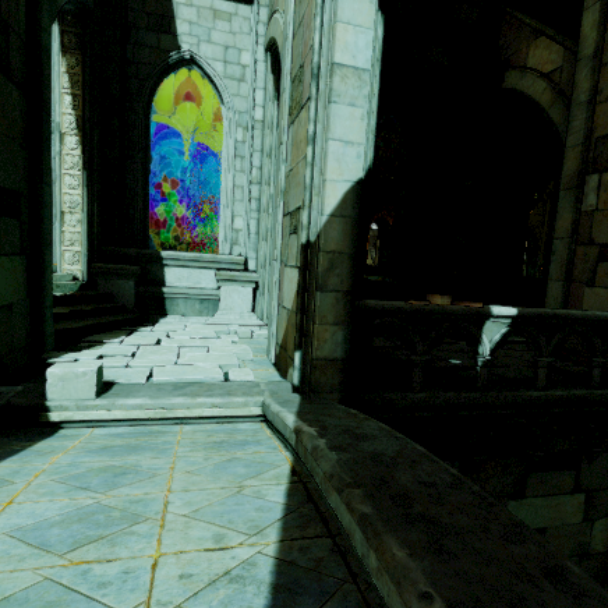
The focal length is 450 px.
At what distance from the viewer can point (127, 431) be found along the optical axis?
496 cm

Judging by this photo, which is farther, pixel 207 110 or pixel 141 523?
pixel 207 110

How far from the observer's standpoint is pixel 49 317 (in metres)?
7.00

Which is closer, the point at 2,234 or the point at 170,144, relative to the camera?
the point at 2,234

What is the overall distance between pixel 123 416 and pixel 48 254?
3249mm

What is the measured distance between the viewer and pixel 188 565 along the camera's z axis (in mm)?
2163

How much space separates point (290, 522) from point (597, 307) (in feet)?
25.5

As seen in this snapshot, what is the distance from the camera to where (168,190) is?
18.4 metres

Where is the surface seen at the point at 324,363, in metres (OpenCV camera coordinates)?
(0.27, 0.74, 5.45)

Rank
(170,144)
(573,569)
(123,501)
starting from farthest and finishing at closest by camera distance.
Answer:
(170,144) → (123,501) → (573,569)

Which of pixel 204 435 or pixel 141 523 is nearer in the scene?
pixel 141 523

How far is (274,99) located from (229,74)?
1246 millimetres

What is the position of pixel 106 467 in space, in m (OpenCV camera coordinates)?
(-1.50, 1.26, 3.49)

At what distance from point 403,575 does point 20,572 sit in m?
1.75

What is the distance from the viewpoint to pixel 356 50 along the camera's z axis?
514 cm

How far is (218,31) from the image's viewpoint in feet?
34.7

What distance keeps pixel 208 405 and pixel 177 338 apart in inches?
144

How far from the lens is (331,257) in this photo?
17.5 ft

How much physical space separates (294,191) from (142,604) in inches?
210

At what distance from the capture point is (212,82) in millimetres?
10770

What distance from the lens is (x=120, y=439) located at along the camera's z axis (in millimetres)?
4488

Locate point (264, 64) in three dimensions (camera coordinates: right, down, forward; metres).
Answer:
(-0.88, -5.54, 10.70)

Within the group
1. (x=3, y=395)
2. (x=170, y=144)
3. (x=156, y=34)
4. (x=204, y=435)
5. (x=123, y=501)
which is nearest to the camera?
(x=123, y=501)
